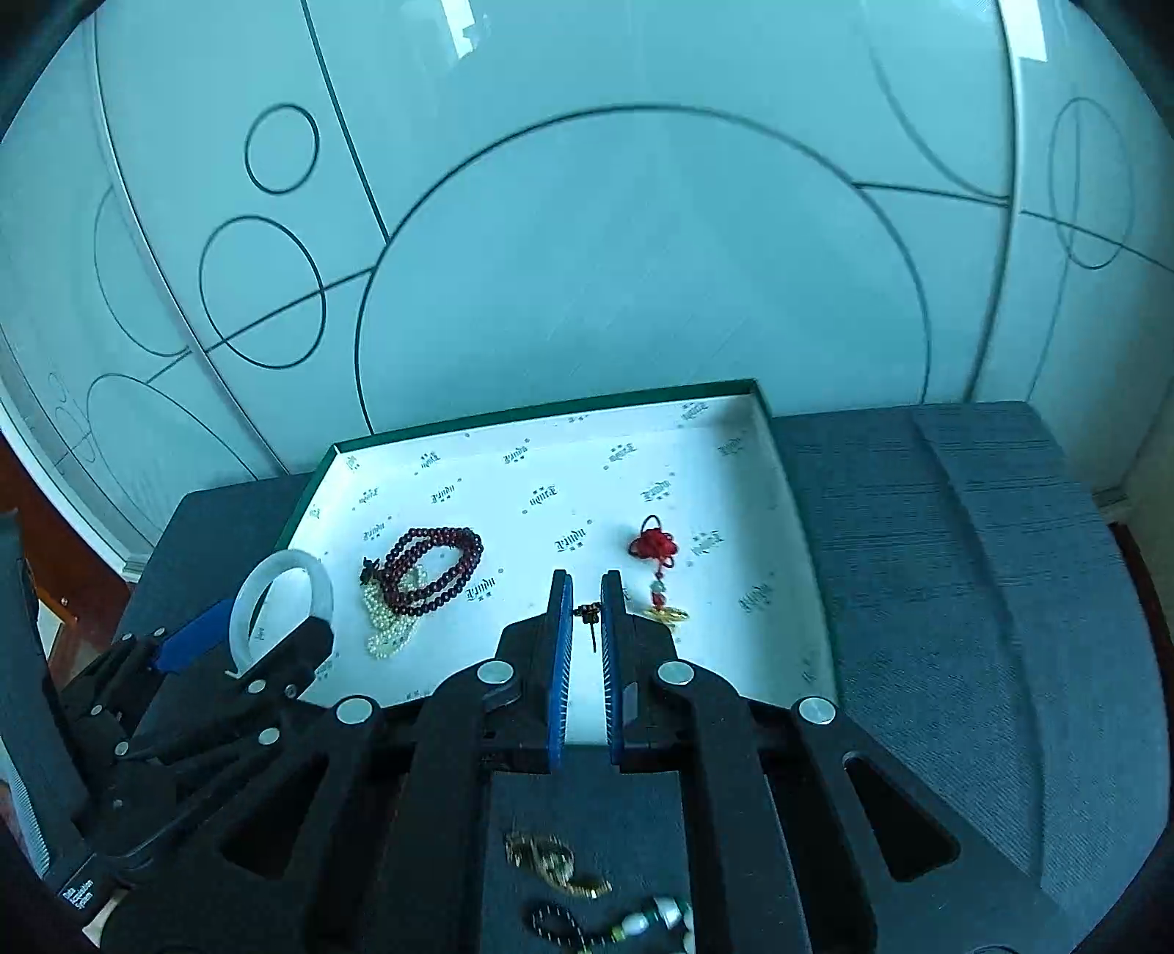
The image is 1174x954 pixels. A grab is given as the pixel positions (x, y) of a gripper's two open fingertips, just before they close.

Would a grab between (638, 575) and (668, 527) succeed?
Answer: Yes

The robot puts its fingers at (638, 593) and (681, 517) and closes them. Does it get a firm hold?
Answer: Yes

